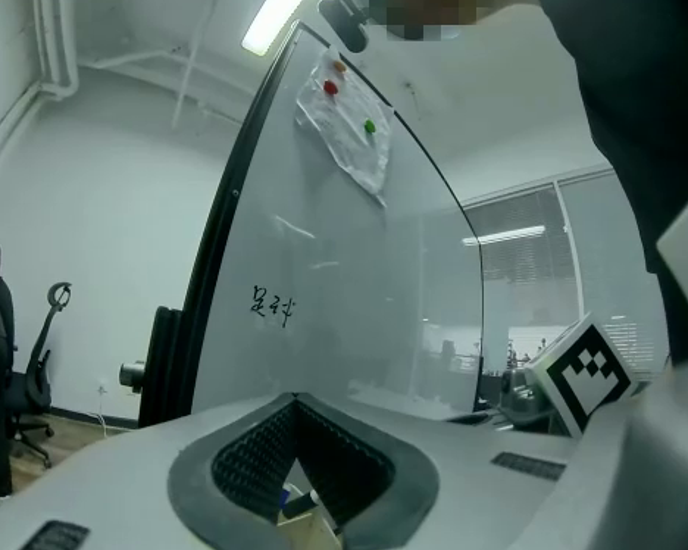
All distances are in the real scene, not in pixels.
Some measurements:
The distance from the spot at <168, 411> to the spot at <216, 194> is 0.6 ft.
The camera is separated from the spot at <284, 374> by 0.7 ft.
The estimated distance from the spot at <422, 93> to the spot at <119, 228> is 10.8 ft.
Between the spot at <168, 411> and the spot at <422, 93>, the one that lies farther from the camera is the spot at <422, 93>.
